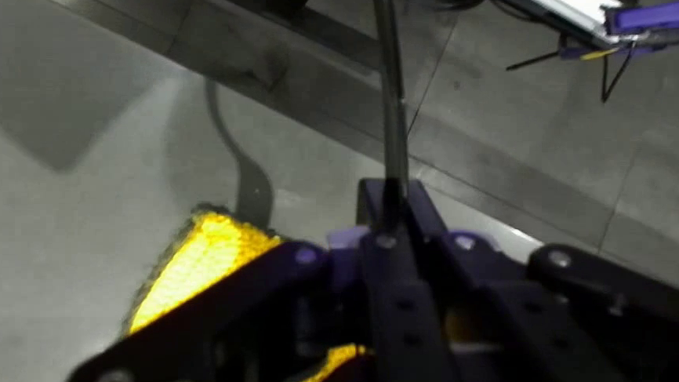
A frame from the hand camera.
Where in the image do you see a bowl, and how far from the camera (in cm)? I can't answer that: there isn't a bowl in the photo.
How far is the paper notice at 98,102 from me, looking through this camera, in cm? The camera can't see the paper notice from here.
Locate the cloth and estimate the distance from the camera (cm). 196,266, 39.0 cm
